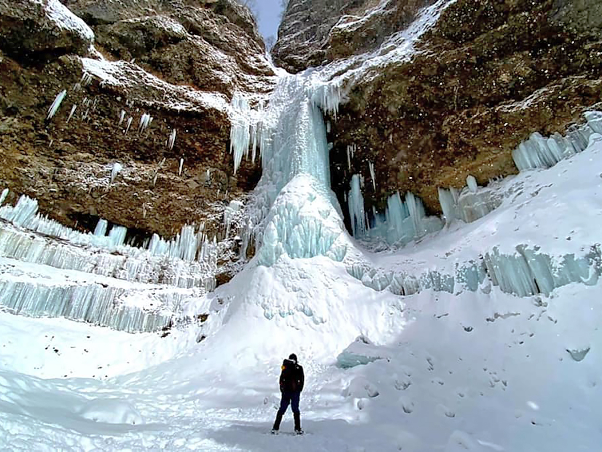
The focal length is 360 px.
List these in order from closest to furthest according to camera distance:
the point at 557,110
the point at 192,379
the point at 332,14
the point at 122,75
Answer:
1. the point at 192,379
2. the point at 557,110
3. the point at 122,75
4. the point at 332,14

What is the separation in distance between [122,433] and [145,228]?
10609mm

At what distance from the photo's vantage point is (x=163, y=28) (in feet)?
48.4

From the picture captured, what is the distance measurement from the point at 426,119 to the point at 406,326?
7434mm

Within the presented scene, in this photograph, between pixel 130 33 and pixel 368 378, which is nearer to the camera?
pixel 368 378

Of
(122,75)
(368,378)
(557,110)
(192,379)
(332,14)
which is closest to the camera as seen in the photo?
(368,378)

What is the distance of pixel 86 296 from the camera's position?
421 inches

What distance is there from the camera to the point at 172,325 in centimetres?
1131

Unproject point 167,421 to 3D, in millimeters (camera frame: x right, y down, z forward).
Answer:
(-1999, 2922, 5309)

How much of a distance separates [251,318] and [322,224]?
3.78m

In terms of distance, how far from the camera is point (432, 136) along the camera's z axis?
40.7 feet

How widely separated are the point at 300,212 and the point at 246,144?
4.69 meters

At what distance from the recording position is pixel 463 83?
11.8 metres

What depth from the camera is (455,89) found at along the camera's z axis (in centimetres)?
1193

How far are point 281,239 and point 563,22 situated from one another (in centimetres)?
1049

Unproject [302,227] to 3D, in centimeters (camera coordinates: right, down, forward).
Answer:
(4, 4, 1160)

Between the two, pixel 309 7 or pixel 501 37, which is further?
pixel 309 7

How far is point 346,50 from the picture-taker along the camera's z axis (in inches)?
657

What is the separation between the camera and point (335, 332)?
9.52 meters

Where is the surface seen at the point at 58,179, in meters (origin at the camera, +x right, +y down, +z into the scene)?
(-8.47, -1.64, 12.39)

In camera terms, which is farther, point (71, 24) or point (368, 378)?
point (71, 24)

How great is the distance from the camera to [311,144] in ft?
45.4

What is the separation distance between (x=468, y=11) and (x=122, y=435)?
1430 centimetres
